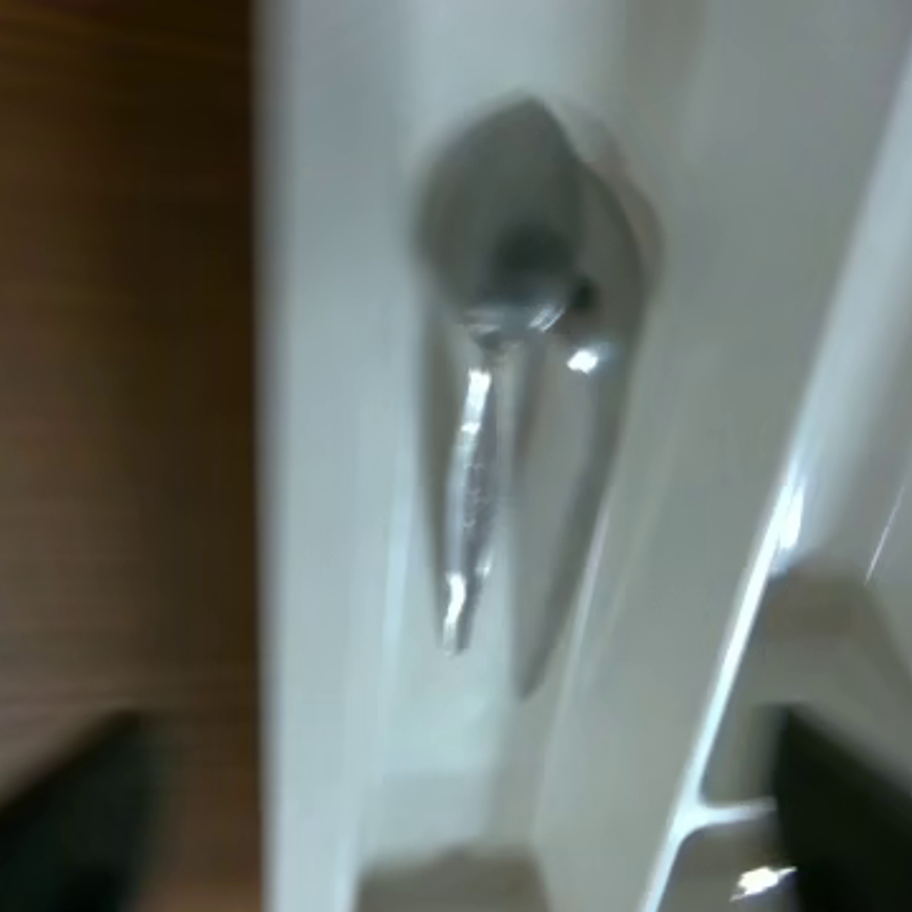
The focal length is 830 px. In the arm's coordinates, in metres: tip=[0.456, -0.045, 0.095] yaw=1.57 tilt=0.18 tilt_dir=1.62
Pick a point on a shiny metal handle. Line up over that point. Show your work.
Shiny metal handle: pixel (472, 472)
Where the gripper would land: (381, 417)
Error right in the picture ≈ 0.021 m
Error up in the picture ≈ -0.015 m
Picture right, in the arm's axes = (cos(yaw), sin(yaw)) = (cos(1.57), sin(1.57)) = (0.001, 1.000)
Picture up, in the arm's axes = (-sin(yaw), cos(yaw)) = (-1.000, 0.001)
Move = error right · picture right + error up · picture up = 0.021 · (0.001, 1.000) + (-0.015) · (-1.000, 0.001) = (0.015, 0.021) m
Goal = tip + move = (0.456, -0.045) + (0.015, 0.021) = (0.471, -0.024) m
Distance to move = √(0.015² + 0.021²) = 0.026 m
Lined up already (within 0.02 m)? 0.026 ≥ 0.02, so no
